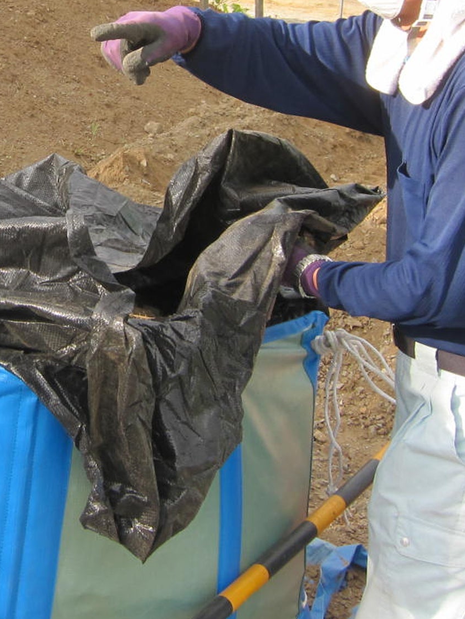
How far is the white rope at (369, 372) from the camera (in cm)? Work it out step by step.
Endpoints: (318, 335), (335, 491)
Actual span: about 33.0 cm
Span in the image = sqrt((335 - 318)^2 + (491 - 335)^2) = 157 px
Focal length: about 1020 px
Distance = focal length * actual span / span in the image = 1020 * 33.0 / 157 = 214.4 cm
